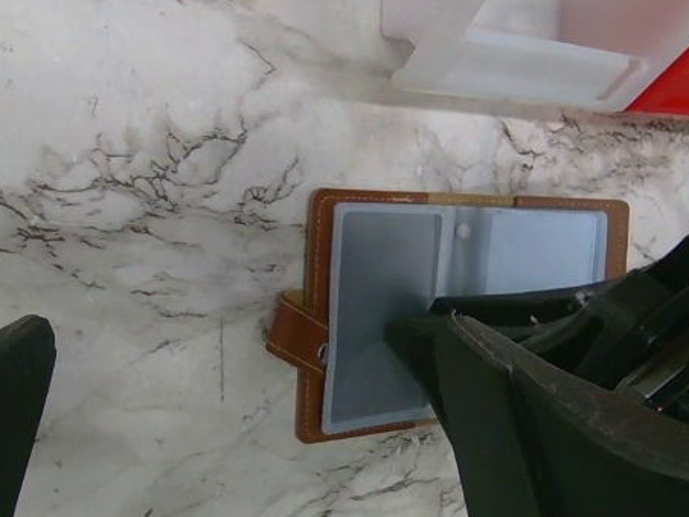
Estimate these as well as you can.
1. Exercise: find the lateral displacement from the fingertips to the brown card holder @ <298, 334>. Tell me briefly.
Probably 1.5 centimeters right.
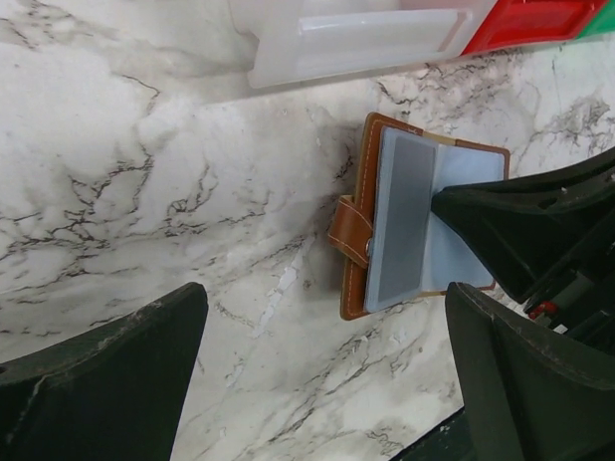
2. Exercise: find the lateral displacement from the fingertips to the brown card holder @ <351, 230>. Tell me briefly.
Probably 0.9 centimeters right.
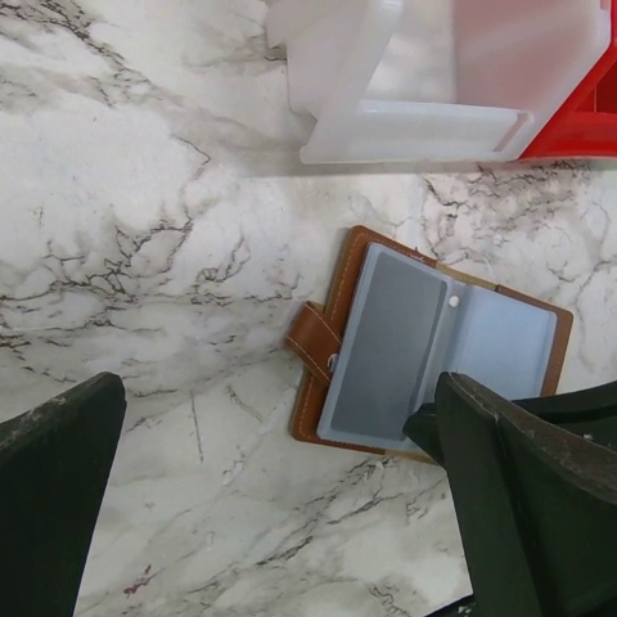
3. Exercise: find the lateral displacement from the fingertips to the brown card holder @ <316, 330>. Tell me briefly.
Probably 1.1 centimeters right.
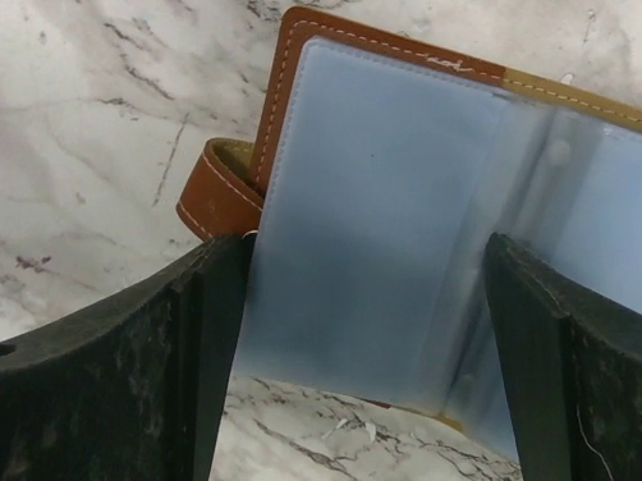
4. Exercise: find the lateral displacement from the fingertips to the splayed card holder @ <427, 149>. Tell me briefly.
Probably 1.6 centimeters right.
